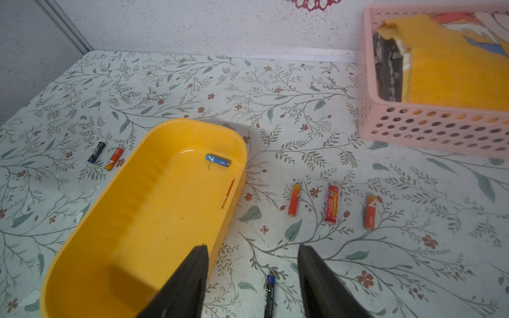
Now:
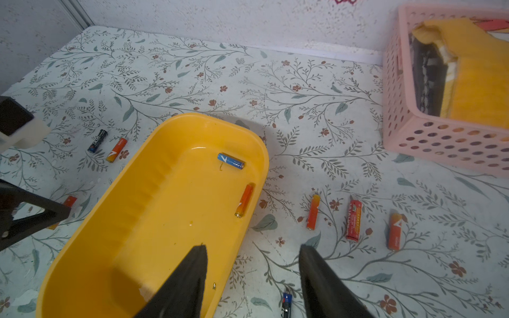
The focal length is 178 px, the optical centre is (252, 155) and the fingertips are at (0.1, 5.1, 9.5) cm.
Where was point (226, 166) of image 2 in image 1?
[214, 165]
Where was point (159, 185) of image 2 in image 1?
[152, 187]
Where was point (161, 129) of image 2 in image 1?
[151, 136]
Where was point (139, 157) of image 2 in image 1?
[130, 162]
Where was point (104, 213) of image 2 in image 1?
[100, 212]
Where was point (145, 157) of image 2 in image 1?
[137, 161]
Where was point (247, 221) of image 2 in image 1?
[228, 211]
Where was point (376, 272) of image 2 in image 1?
[353, 250]
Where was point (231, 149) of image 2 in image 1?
[218, 149]
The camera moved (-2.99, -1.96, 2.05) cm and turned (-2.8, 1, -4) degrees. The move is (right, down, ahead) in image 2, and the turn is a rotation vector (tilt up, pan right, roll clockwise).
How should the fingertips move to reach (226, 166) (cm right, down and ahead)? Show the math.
In image 1: (214, 165)
Lens distortion: small
With the camera's turn undone = (214, 165) rotated by (2.8, -1, 4) degrees = (210, 154)
Shift in x = 210 - 226 = -16 px
Pixels from centre = 210 - 252 = -42 px
Depth = (focal length * move right - pixels from centre * move ahead) / shift = (178 * (-2.99) - (-42) * 2.05) / (-16) = (-532.22 - (-86.1)) / (-16) = -446.12 / (-16) = 27.9 cm
Right of the camera = (x - centre x) * depth / focal length = (226 - 252) * 27.9 / 178 = -4.1 cm
Down from the camera = (y - centre y) * depth / focal length = (166 - 155) * 27.9 / 178 = 1.7 cm
From the fingertips = (right, down, depth) - fingertips = (-4.1, 1.7, 27.9) - (0.1, 5.1, 9.5) = (-4.2, -3.4, 18.4) cm
Would the fingertips close on that exact spot? no
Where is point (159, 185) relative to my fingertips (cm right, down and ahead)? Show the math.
In image 1: (152, 187)
Lens distortion: small
With the camera's turn undone = (152, 187) rotated by (2.8, -1, 4) degrees = (147, 171)
Shift in y = 171 - 185 = -14 px
Pixels from centre = 171 - 155 = 16 px
Depth = (focal length * move down - pixels from centre * move ahead) / shift = (178 * (-1.96) - 16 * 2.05) / (-14) = (-348.88 - 32.8) / (-14) = -381.68 / (-14) = 27.3 cm
Right of the camera ≈ -14.3 cm
Down from the camera ≈ 4.2 cm
From the fingertips = (right, down, depth) - fingertips = (-14.3, 4.2, 27.3) - (0.1, 5.1, 9.5) = (-14.4, -0.9, 17.8) cm
Would the fingertips close on that exact spot? no
